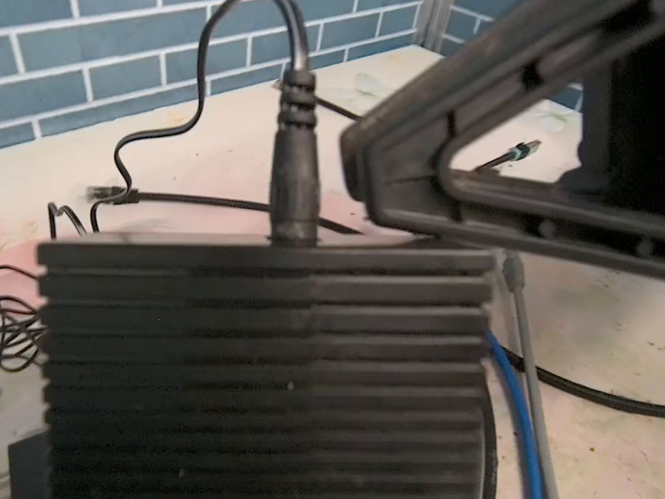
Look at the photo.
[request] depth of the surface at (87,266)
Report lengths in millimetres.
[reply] Roughly 60 millimetres
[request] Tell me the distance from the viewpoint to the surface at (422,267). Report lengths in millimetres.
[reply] Roughly 69 millimetres
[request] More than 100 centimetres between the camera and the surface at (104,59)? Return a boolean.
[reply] False
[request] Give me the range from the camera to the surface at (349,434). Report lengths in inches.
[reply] Roughly 2.7 inches
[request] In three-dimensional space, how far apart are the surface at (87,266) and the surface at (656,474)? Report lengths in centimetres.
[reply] Roughly 32.9 centimetres
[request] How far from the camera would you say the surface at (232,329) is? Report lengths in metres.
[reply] Roughly 0.065 metres
